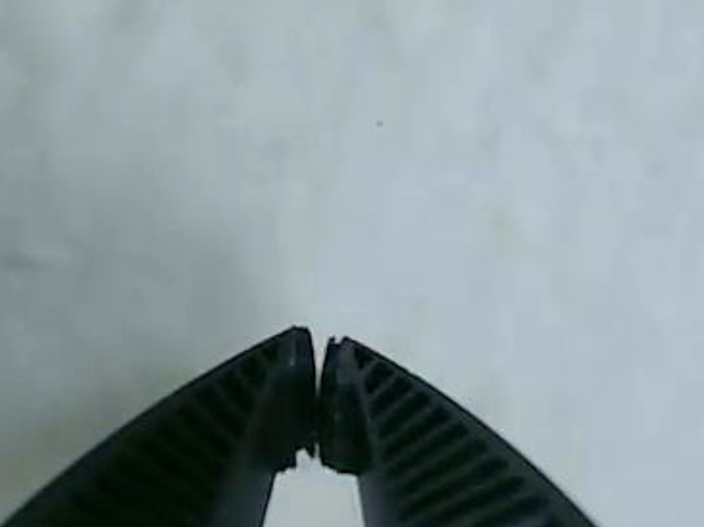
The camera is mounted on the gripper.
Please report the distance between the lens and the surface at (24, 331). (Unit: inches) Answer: 6 inches.
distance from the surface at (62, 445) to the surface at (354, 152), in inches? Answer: 3 inches.
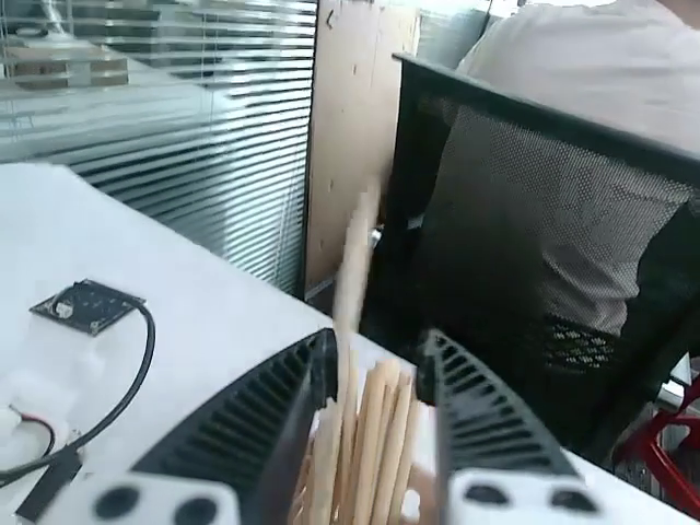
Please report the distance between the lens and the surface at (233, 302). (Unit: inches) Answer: 20 inches.
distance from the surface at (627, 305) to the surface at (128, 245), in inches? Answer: 26 inches.
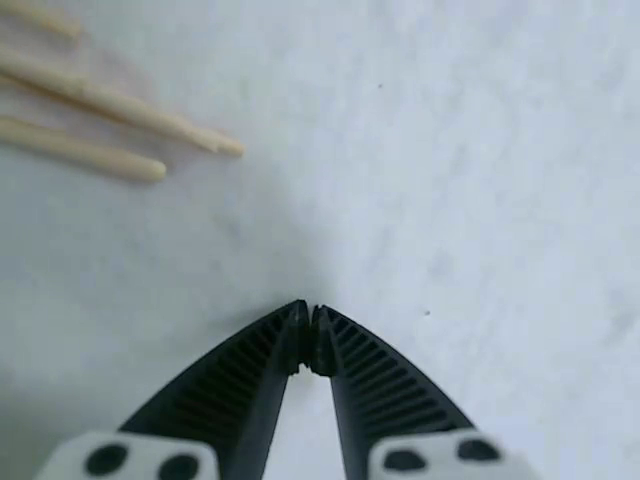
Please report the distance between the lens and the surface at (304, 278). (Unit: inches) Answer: 6 inches.
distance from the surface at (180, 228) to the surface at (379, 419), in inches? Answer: 3 inches.
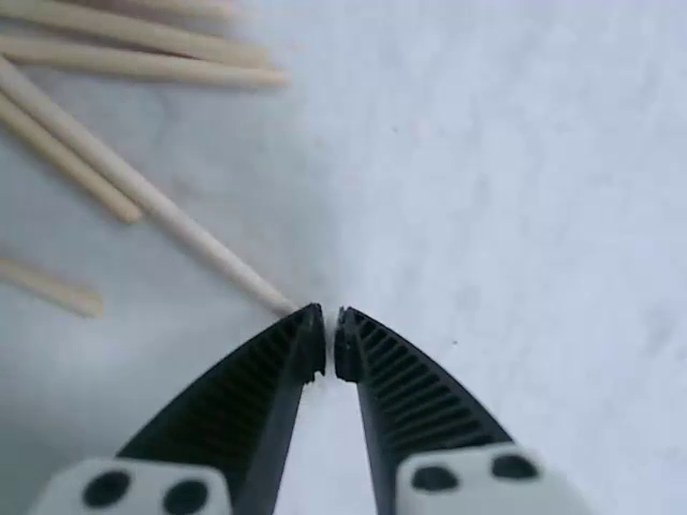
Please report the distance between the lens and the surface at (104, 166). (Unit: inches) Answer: 5 inches.
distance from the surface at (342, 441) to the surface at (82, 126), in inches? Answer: 5 inches.
